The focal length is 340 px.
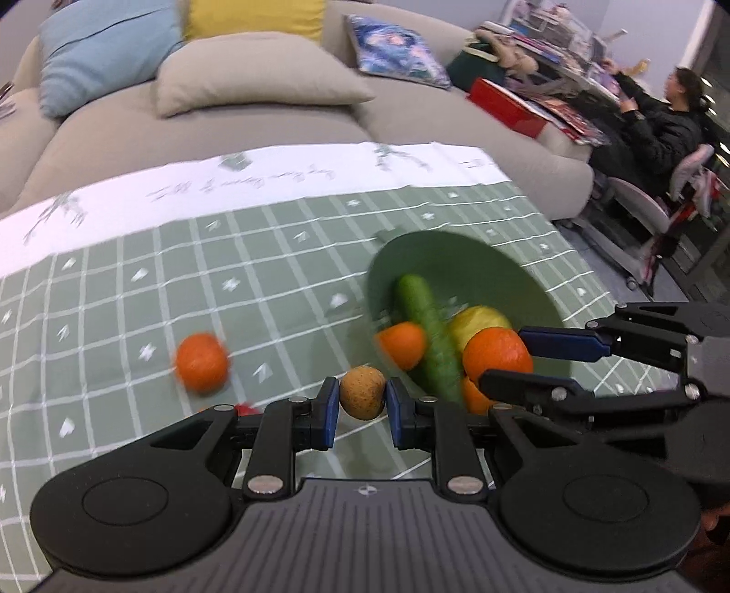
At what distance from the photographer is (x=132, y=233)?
33.1cm

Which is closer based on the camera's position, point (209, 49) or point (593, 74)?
point (209, 49)

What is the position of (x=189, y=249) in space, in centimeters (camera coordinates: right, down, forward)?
(-19.7, -6.0, 33.6)

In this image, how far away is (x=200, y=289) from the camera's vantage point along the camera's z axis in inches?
12.12

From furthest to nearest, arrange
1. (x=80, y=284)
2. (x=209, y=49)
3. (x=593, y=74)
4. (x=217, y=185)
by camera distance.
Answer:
(x=593, y=74) → (x=209, y=49) → (x=217, y=185) → (x=80, y=284)

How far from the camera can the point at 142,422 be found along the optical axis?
217 mm

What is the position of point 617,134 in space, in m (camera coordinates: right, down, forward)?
(1.151, -0.781, 1.101)

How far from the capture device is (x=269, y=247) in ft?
1.199

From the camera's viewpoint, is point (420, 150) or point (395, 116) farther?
point (395, 116)

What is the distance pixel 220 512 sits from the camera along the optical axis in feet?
0.162

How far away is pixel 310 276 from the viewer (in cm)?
35.2

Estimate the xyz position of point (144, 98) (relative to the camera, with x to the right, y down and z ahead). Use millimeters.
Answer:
(-509, -471, 546)

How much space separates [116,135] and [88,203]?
0.713ft

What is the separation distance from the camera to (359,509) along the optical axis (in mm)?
54

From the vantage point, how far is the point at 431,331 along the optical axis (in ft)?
0.920

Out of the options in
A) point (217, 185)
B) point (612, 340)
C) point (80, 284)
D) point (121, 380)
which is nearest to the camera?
point (612, 340)

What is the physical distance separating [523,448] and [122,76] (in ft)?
3.391

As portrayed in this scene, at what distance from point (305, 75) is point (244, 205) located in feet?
1.274

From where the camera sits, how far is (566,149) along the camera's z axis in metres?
1.001

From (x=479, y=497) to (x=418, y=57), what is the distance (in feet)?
3.910

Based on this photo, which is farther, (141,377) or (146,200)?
(146,200)

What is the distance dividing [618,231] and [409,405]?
6.823 ft

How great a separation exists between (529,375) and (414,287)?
17.2cm
